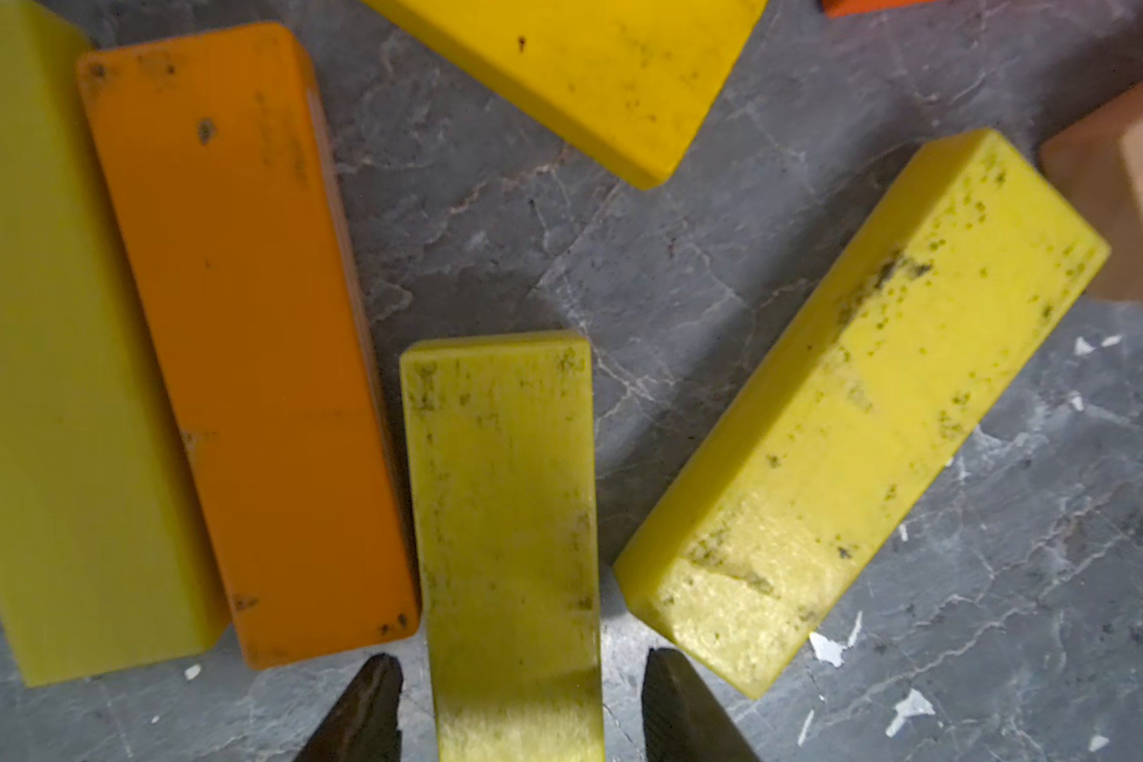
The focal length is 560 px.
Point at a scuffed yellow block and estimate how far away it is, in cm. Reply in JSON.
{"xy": [506, 557], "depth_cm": 9.0}
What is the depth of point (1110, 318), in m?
0.10
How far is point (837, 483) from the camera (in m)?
0.09
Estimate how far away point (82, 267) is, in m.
0.08
